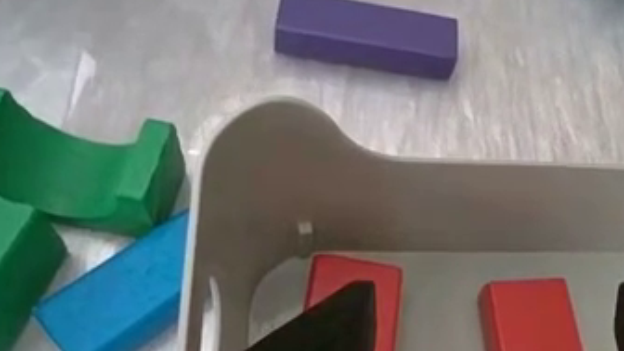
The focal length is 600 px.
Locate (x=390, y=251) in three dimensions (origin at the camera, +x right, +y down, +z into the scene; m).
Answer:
(0.029, 0.027, 0.213)

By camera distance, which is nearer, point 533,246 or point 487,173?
point 487,173

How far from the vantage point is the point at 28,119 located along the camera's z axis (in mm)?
215

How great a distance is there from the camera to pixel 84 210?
209 mm

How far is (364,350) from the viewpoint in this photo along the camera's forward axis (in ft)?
0.314

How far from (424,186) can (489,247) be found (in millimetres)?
50

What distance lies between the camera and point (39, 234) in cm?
19.3

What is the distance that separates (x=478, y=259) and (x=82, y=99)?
0.523ft

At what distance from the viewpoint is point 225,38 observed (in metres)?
0.265

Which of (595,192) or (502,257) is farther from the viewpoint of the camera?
(502,257)

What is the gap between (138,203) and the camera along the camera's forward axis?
19.4 cm

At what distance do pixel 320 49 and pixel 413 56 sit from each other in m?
0.039

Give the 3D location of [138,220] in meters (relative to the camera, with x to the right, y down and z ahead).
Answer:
(-0.053, 0.015, 0.203)

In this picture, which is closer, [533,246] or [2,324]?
[2,324]

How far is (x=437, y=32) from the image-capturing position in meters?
0.254

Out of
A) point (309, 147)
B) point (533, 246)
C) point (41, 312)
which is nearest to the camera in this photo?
point (309, 147)

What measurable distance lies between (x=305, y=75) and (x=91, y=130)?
84 mm

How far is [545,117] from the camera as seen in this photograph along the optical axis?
0.835 feet

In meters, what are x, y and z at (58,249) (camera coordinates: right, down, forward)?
(-0.077, 0.024, 0.203)

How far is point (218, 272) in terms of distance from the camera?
153mm

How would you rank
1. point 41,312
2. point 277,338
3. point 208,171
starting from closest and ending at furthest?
point 277,338 → point 208,171 → point 41,312

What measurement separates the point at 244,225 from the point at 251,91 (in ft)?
0.306

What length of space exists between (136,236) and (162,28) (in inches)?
3.82
